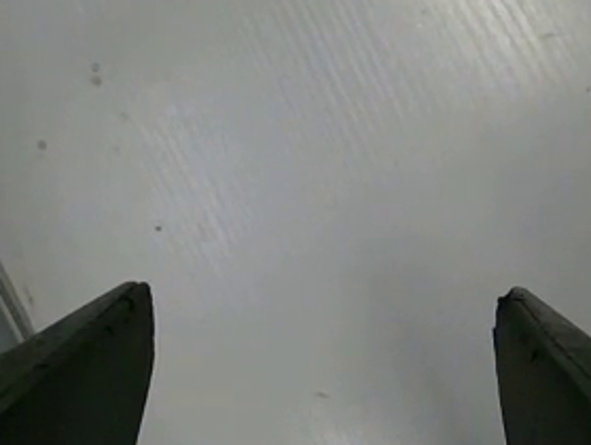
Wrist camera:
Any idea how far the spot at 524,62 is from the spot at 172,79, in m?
0.14
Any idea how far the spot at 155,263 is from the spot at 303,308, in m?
0.07
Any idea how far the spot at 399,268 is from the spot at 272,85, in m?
0.09
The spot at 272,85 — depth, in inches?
13
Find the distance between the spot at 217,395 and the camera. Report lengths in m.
0.36
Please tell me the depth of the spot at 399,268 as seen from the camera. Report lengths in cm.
33
